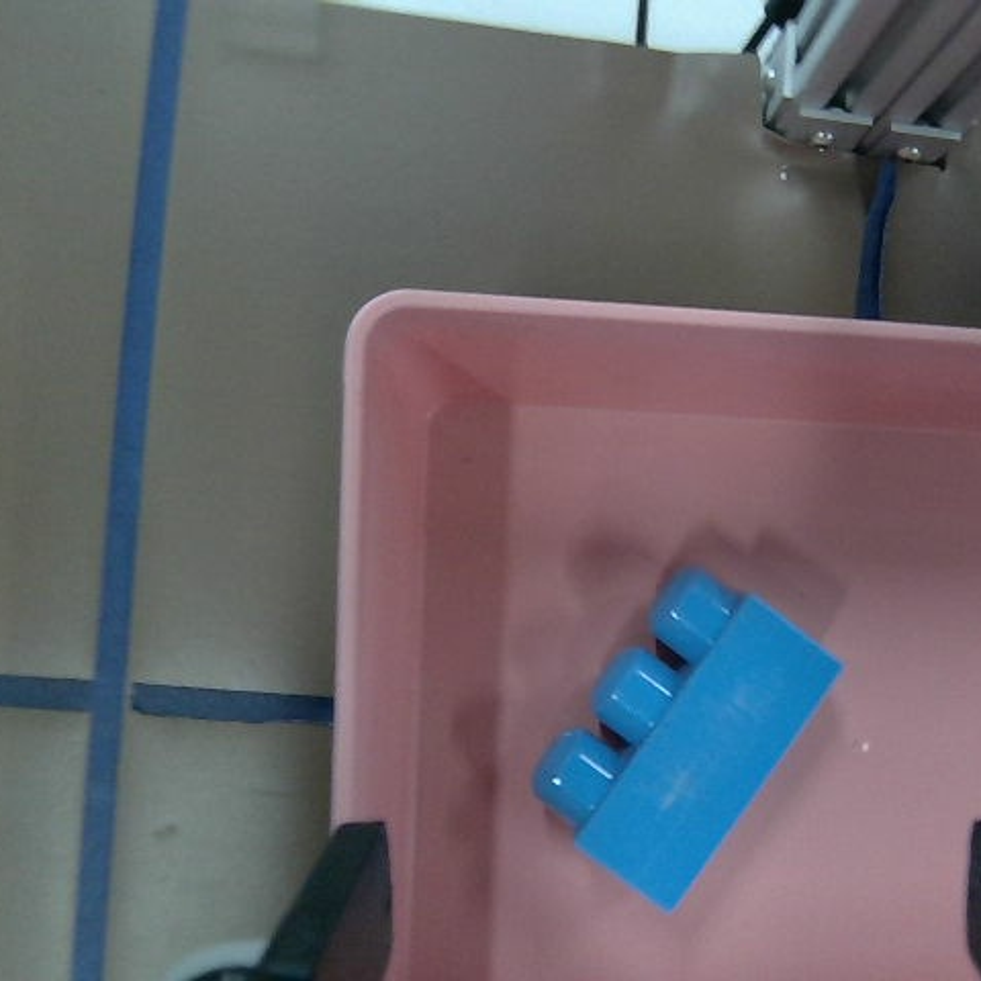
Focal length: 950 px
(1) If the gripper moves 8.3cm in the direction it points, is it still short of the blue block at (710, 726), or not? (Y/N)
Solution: Y
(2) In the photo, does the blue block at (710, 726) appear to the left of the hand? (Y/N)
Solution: N
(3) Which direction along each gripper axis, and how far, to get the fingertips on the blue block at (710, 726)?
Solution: right 1.7cm; down 2.9cm; forward 13.0cm
